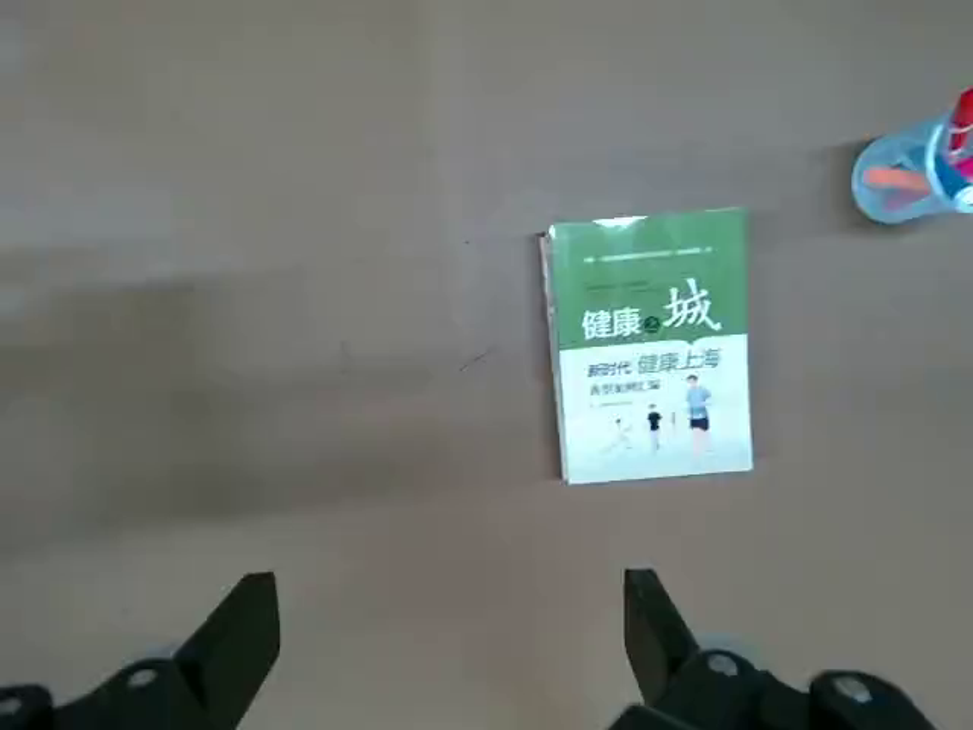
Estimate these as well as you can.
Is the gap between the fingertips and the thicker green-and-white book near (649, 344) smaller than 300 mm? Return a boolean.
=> false
